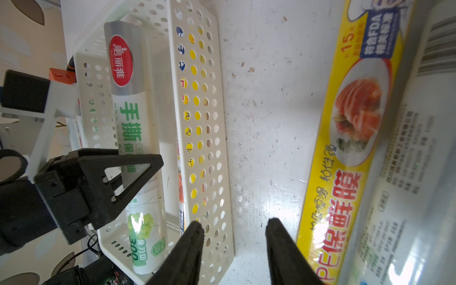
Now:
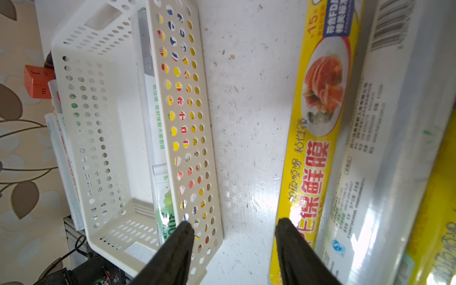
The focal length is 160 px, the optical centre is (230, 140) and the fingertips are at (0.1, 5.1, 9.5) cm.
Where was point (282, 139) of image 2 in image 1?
[303, 159]
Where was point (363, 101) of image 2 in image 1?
[406, 132]
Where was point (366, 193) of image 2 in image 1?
[407, 238]
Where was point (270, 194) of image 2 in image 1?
[287, 216]
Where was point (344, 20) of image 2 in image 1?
[386, 40]
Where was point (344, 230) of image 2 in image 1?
[377, 274]
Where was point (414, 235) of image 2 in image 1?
out of view
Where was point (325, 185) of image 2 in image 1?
[354, 218]
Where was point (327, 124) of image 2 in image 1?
[360, 153]
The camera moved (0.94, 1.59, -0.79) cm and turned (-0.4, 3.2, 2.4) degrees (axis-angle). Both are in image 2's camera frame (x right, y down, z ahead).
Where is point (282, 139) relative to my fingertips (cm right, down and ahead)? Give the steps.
Match in image 1: (303, 159)
Lens distortion: small, but non-square pixels can throw off triangulation
Depth ~ 17.7 cm
Right of the camera = (x - centre x) * depth / focal length = (282 - 230) * 17.7 / 160 = 5.8 cm
Down from the camera = (y - centre y) * depth / focal length = (139 - 140) * 17.7 / 160 = -0.1 cm
Offset = (right, down, depth) - fingertips = (5.8, -0.1, 17.7) - (0.1, 5.1, 9.5) = (5.7, -5.2, 8.2) cm
Is that point where the fingertips would close? no
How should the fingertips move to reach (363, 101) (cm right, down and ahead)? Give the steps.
Match in image 1: (406, 132)
Lens distortion: small
With the camera's turn undone = (406, 132) rotated by (0.4, -3.2, -2.4) degrees = (387, 125)
Disparity in x = 387 - 363 = 24 px
Pixels from centre = 387 - 230 = 157 px
Depth = (focal length * move right - pixels from centre * move ahead) / disparity = (160 * 0.94 - 157 * (-0.79)) / 24 = (150.4 - (-124.03)) / 24 = 274.43 / 24 = 11.4 cm
Right of the camera ~ 9.5 cm
Down from the camera ~ -2.6 cm
Offset = (right, down, depth) - fingertips = (9.5, -2.6, 11.4) - (0.1, 5.1, 9.5) = (9.4, -7.7, 1.9) cm
Is that point where the fingertips would close? no
